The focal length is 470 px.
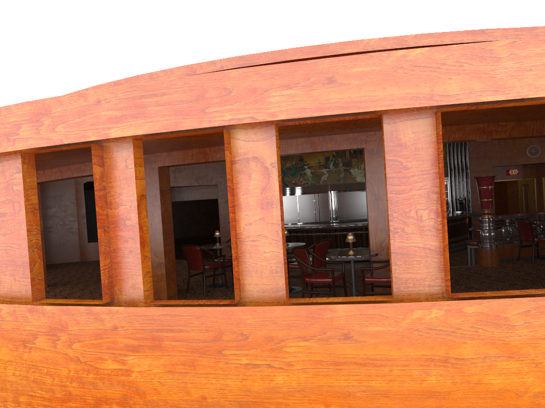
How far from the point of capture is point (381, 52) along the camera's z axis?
3531 millimetres

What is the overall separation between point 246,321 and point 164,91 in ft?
6.58

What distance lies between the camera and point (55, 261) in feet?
45.0

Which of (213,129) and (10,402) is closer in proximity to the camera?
(213,129)

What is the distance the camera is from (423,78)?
351 centimetres

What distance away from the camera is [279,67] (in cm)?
367

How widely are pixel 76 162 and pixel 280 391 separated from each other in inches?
214

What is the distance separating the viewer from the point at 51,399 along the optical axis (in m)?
4.40

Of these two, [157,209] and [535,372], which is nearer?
[535,372]

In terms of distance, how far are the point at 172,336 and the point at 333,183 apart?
12.2 m

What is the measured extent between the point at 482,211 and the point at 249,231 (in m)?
6.05

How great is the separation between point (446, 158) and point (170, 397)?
45.6ft

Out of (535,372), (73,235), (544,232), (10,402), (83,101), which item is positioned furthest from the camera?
(73,235)

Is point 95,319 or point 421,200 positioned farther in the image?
point 95,319

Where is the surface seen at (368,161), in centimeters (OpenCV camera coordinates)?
(126, -65, 620)

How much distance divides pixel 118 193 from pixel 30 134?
39.0 inches

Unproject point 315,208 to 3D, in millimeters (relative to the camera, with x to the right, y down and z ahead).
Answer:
(1442, -68, 15880)

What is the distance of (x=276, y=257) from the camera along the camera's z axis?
3949 millimetres

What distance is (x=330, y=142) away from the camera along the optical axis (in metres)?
6.27

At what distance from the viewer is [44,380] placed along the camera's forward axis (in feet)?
14.5

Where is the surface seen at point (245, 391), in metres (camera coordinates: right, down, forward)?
(-0.22, 1.47, 3.82)

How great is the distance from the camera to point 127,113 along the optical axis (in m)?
3.99

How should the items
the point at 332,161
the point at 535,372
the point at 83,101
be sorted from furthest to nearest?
the point at 332,161 → the point at 83,101 → the point at 535,372
